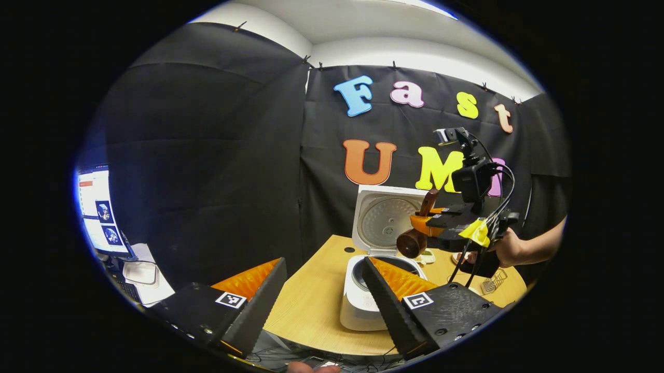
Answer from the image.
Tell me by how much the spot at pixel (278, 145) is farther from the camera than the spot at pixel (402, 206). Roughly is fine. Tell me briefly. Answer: About 40 centimeters further away.
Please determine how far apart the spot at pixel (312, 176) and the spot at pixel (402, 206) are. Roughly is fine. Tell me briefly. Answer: Around 68 centimeters.
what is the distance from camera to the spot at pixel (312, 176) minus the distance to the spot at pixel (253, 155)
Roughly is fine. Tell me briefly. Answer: 30 centimeters.
